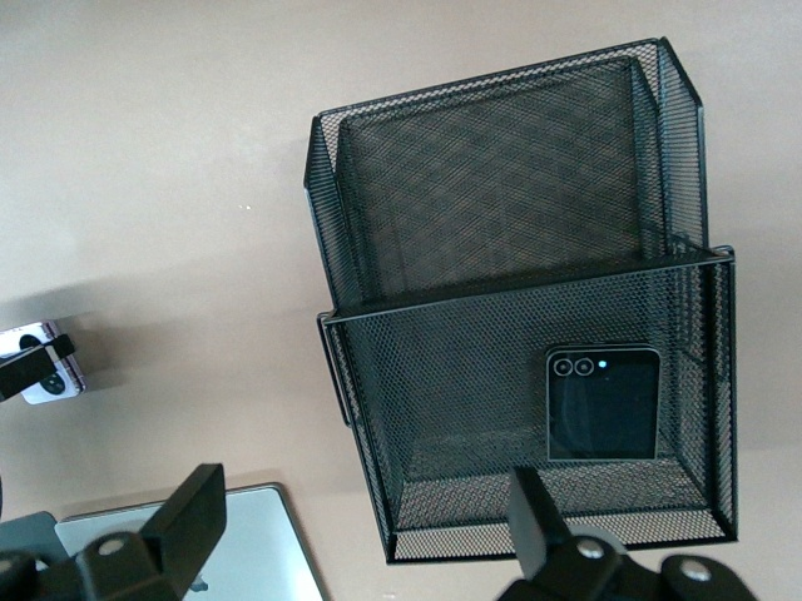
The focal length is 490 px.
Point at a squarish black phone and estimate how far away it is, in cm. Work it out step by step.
Location: (602, 403)
Endpoints: (546, 403), (658, 403)
Span in pixels = 658 − 546 = 112 px
Physical span ≈ 7.1 cm
Depth = focal length × physical span ÷ span in pixels = 490 × 7.1 ÷ 112 = 31.1 cm
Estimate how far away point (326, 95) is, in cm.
41.9
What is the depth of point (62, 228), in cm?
48.6
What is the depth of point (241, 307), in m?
0.487
